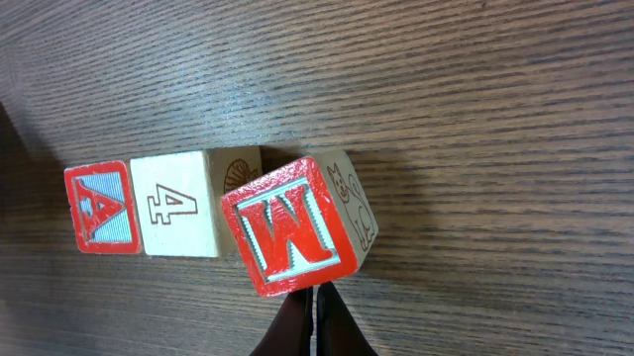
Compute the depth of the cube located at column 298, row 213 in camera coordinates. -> The cube located at column 298, row 213 lies at roughly 3.0 inches from the camera.
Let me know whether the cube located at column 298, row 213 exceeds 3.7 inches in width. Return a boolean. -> False
